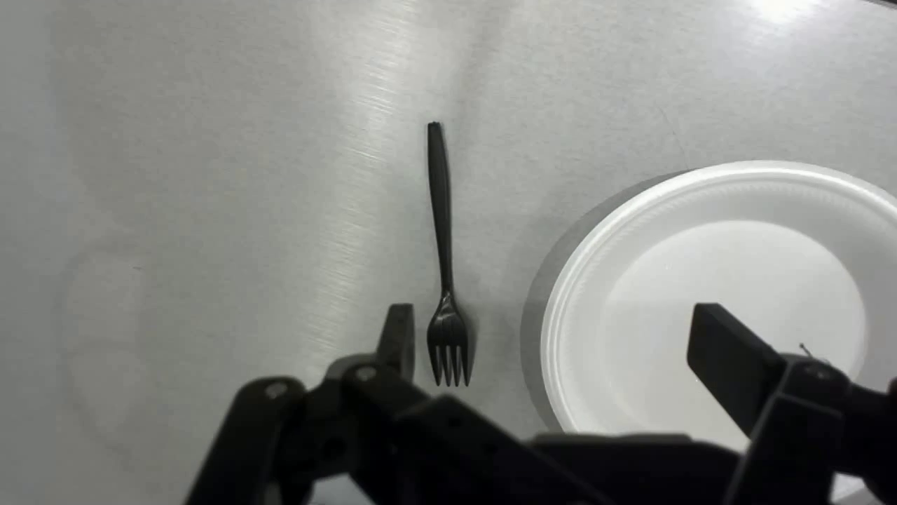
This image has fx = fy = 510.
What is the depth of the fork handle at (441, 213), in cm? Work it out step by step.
Real span ≈ 10.7 cm
Endpoints: (433, 122), (448, 291)
Span in pixels = √((448 − 433)² + (291 − 122)²) = 170 px
Distance from the camera = focal length × real span / span in pixels = 510 × 10.7 / 170 = 32.1 cm
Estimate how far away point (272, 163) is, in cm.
33.4
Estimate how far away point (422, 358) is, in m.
0.36
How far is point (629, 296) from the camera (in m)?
0.32
